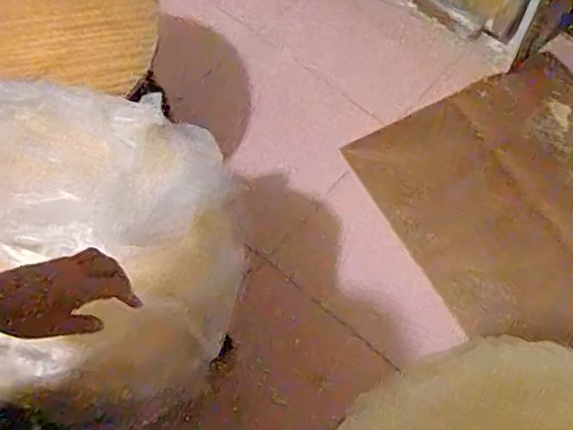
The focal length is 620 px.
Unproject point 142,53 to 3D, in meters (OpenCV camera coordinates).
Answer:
(-0.286, -0.322, 1.291)

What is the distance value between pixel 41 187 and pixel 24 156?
0.06m

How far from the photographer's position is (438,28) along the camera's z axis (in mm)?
1828

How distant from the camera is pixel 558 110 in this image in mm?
1657

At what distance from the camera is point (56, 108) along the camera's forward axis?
956mm

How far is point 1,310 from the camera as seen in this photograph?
1.982ft

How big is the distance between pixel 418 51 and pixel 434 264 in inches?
27.17

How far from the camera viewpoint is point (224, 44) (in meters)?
1.86

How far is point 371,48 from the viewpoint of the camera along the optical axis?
188.4 cm

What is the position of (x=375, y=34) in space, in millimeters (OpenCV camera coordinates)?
(268, -538, 1883)

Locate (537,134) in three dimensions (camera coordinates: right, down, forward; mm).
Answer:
(677, -217, 1654)

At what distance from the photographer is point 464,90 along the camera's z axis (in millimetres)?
1777

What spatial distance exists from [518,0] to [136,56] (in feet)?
3.41

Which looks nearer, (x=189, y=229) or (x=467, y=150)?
(x=189, y=229)

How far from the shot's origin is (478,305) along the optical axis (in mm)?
1421

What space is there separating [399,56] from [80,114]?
1150 mm

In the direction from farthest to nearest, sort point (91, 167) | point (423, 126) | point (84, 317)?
1. point (423, 126)
2. point (91, 167)
3. point (84, 317)

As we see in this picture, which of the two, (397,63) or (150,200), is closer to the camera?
(150,200)

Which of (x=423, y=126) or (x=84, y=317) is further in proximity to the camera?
(x=423, y=126)

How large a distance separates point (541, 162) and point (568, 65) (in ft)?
1.08

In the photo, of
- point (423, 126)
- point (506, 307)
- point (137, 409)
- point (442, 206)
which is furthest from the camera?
point (423, 126)

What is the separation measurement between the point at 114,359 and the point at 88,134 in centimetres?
32.9

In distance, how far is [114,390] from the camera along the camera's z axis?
839 mm
